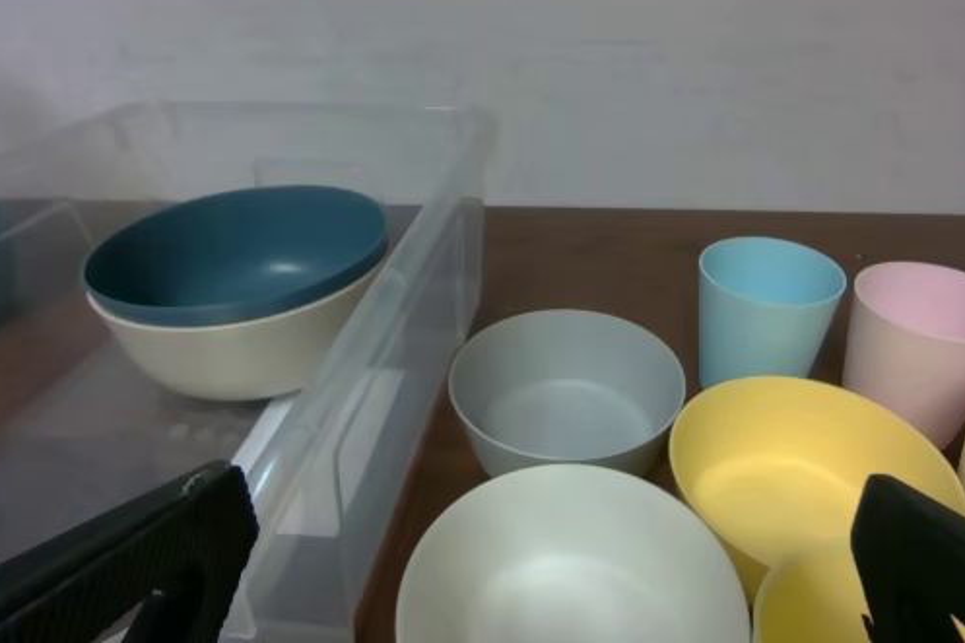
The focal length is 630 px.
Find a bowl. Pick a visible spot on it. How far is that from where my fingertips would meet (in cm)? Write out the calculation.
Where the fingertips would meet: at (542, 522), depth ≈ 9.5 cm
Bowl: at (569, 556), depth ≈ 27.0 cm
Ahead = object depth − fingertip depth = 27.0 − 9.5 = 17.5 cm
Right of the fingertips ≈ 1.1 cm
Down from the fingertips ≈ 7.9 cm
Total distance = √(ahead² + right² + down²) = √(17.5² + 1.1² + 7.9²) = 19.2 cm
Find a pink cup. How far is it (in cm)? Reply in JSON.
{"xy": [948, 342], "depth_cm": 28.7}
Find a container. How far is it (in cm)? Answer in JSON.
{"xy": [59, 436], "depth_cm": 35.2}
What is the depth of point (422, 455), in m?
0.339
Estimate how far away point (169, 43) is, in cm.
55.5
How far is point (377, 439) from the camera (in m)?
0.258
